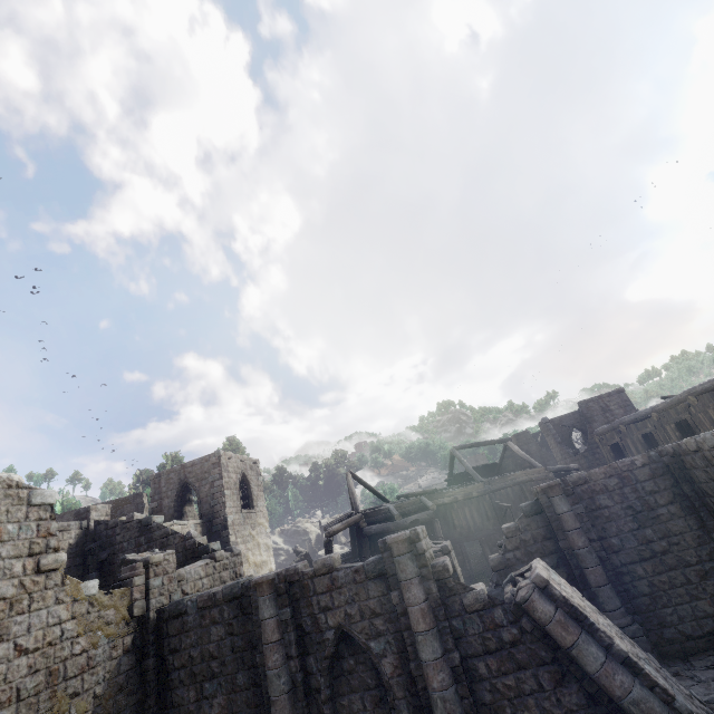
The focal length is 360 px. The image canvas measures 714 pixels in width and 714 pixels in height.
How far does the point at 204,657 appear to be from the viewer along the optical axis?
11625 millimetres

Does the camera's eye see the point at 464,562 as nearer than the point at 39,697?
No

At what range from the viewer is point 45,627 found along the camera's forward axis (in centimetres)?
996

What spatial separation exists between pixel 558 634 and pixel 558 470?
1942 centimetres

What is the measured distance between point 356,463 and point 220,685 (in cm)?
6235

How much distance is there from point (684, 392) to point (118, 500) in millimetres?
39363

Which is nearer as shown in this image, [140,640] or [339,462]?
[140,640]

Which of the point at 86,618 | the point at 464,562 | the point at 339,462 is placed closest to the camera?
the point at 86,618

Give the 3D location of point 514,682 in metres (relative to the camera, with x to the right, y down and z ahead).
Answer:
(4.00, 8.23, 9.04)

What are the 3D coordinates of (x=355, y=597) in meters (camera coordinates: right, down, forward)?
(-0.05, 7.29, 10.82)

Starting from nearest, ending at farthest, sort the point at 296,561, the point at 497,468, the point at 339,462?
the point at 296,561
the point at 497,468
the point at 339,462

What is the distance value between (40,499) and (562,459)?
37.9m

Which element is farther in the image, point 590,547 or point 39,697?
point 590,547

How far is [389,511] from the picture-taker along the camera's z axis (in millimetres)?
23781

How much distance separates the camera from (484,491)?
25.0m

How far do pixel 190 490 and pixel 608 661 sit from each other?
30171 mm

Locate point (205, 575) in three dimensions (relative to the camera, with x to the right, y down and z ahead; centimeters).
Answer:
(-665, 959, 1570)

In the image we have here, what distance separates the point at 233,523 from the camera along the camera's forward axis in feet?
82.4

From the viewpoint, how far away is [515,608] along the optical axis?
946 centimetres

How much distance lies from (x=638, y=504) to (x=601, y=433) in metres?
9.66

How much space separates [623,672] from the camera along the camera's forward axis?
8203 millimetres

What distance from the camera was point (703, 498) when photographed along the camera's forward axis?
488 inches

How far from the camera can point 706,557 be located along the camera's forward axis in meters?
12.3
